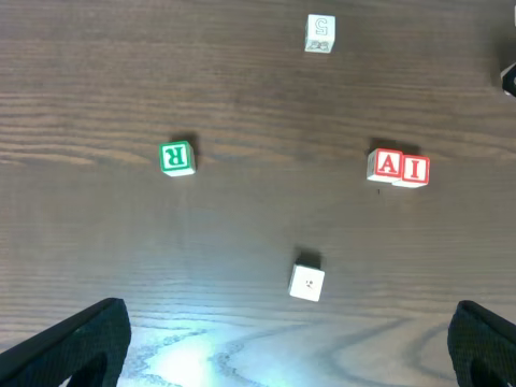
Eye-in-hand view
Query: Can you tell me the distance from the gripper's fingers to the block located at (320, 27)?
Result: approximately 36.5 cm
